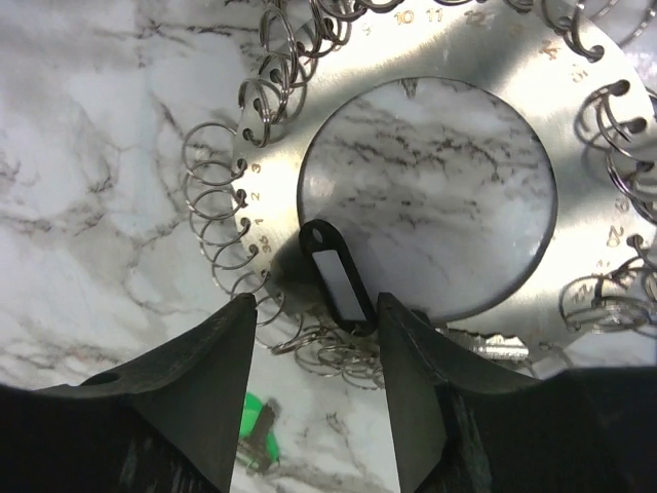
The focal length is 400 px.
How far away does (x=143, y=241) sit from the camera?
0.599ft

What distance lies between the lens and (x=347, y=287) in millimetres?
151

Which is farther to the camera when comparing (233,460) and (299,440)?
(299,440)

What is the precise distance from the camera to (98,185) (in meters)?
0.18

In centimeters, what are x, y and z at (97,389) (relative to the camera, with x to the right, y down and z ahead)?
(-3.8, 2.3, 6.5)

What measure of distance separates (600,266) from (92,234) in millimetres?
209

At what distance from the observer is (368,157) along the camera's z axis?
13.8cm

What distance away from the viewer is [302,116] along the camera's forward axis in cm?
13.8

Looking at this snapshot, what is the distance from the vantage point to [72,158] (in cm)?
17.6

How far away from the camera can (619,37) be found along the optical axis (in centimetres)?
10.6

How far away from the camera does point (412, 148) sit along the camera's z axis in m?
0.13

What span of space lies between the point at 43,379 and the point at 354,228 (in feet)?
0.77

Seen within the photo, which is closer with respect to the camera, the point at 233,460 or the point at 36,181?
the point at 233,460

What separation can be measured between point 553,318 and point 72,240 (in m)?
0.21

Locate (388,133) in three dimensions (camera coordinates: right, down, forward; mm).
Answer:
(19, -38, 133)

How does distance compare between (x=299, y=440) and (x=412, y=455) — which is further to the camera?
(x=299, y=440)

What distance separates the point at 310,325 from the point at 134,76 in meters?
0.12

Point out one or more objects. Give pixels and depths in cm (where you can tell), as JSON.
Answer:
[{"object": "black tag", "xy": [339, 276], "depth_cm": 15.1}, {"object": "keyring", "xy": [572, 137]}]
